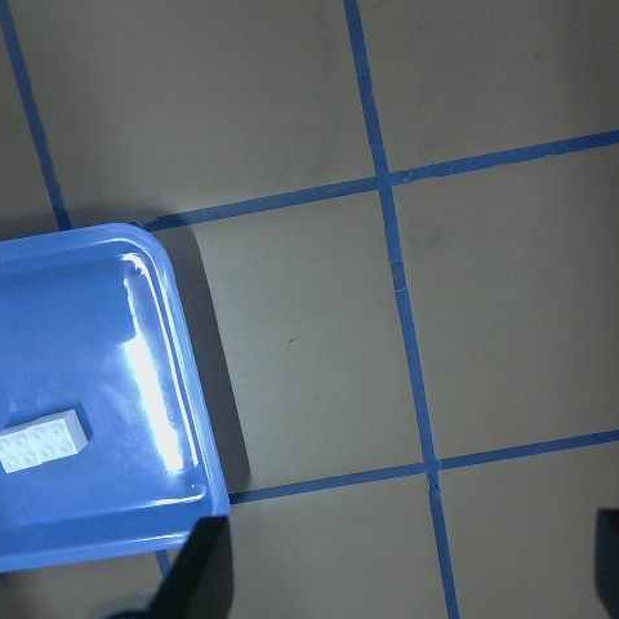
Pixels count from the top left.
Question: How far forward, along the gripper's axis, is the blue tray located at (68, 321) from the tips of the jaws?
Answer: Approx. 0.318 meters.

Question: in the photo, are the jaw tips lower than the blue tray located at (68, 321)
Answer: Yes.

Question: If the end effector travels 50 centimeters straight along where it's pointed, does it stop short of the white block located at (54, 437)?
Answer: No.

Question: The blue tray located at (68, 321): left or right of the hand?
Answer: Left.

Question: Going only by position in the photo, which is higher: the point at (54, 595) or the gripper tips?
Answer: The gripper tips.

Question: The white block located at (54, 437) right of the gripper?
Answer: No.

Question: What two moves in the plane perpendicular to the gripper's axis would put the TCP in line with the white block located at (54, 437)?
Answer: 0.260 meters left, 0.079 meters down.

